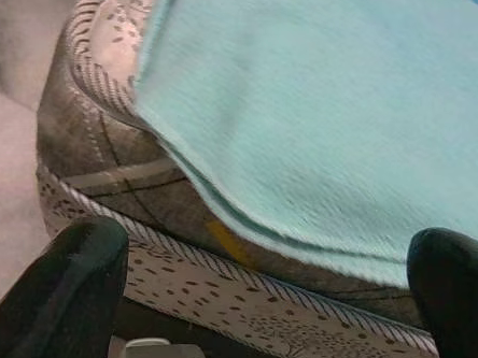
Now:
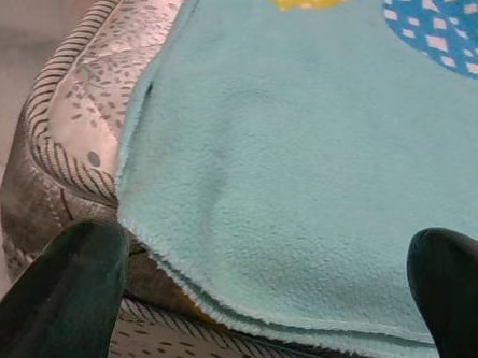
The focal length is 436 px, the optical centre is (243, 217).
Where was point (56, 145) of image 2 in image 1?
[97, 66]
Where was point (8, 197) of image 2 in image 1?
[45, 118]
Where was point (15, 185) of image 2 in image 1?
[53, 106]
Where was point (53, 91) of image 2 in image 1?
[94, 12]
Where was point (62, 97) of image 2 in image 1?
[104, 18]
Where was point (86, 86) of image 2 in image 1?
[128, 10]
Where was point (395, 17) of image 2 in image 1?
out of view
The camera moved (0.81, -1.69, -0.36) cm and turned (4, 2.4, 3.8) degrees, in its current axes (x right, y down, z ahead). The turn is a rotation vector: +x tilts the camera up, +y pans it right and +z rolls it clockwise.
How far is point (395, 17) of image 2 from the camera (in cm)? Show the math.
In image 1: out of view, so can't triangulate
Depth ≈ 30.1 cm
